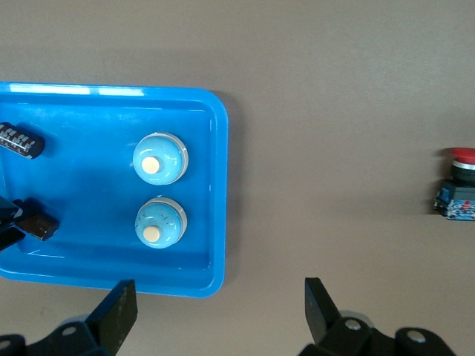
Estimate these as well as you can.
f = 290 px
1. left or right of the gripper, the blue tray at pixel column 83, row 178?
Left for the blue tray at pixel column 83, row 178.
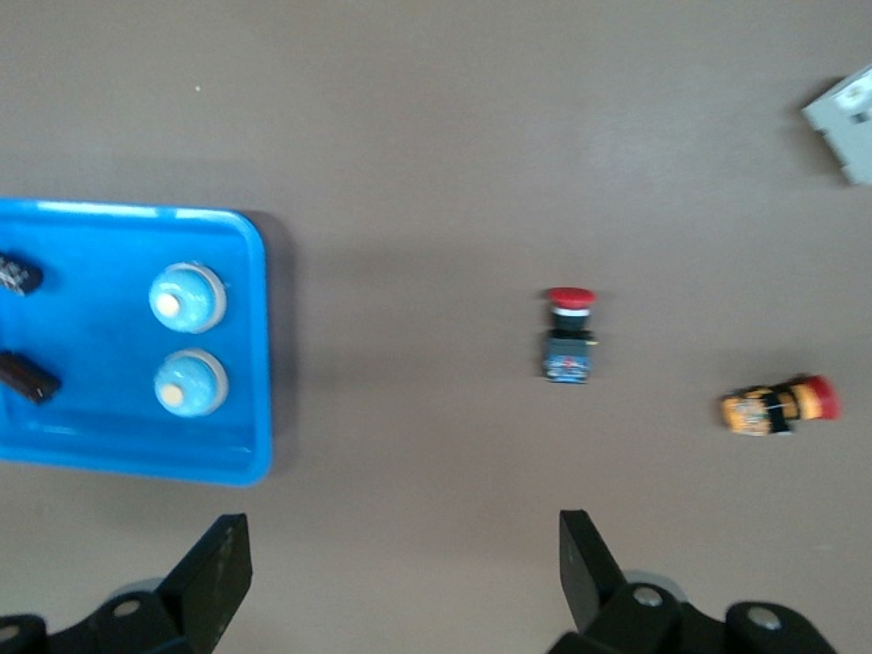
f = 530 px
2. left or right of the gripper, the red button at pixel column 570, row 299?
Right for the red button at pixel column 570, row 299.
